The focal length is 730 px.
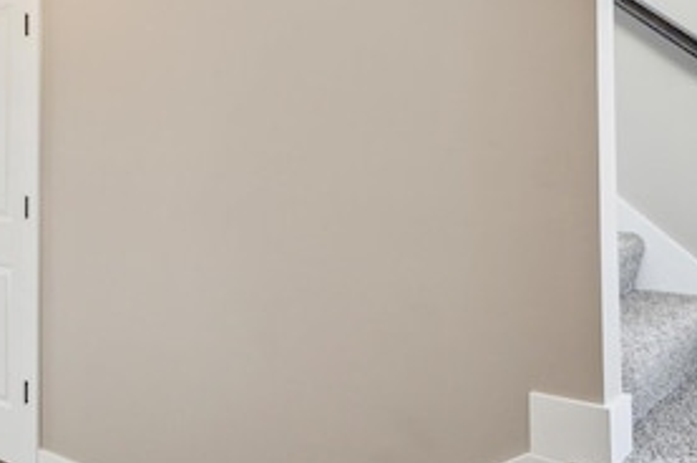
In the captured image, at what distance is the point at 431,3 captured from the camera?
6.25 ft

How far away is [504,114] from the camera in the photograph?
1.81 m

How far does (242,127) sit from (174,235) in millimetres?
466

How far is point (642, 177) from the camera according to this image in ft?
8.90

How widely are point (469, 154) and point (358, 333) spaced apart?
0.58 meters

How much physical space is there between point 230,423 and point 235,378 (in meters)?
0.15

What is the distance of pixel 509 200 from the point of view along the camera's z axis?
5.97ft

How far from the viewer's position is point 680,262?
266 centimetres

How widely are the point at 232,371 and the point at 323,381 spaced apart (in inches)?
13.8

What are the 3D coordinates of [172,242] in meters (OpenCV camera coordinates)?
(-0.61, 0.04, 2.44)

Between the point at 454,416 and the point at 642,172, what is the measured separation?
1280 mm

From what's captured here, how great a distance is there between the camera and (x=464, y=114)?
1.87 metres

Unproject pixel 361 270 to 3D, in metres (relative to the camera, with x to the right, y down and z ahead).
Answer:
(0.02, 0.10, 2.05)

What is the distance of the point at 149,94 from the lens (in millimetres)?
2477

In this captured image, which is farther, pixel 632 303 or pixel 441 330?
pixel 632 303

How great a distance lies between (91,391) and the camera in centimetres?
270

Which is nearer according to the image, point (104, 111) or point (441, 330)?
point (441, 330)

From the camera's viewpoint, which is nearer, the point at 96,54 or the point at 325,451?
the point at 325,451

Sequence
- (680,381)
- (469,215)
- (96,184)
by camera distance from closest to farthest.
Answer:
(469,215) → (680,381) → (96,184)

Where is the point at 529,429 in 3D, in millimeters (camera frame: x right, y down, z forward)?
(406, 455, 1798)

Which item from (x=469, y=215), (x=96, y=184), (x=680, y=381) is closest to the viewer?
(x=469, y=215)

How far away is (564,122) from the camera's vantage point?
5.67 ft

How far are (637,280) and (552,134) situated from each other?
1.20m
